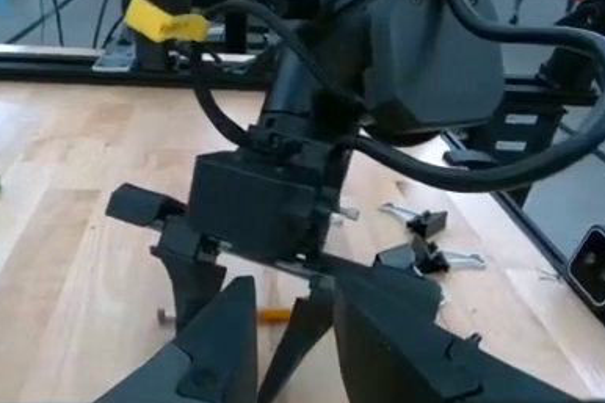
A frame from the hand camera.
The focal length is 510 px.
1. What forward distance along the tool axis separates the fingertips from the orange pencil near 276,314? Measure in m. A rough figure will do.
0.20
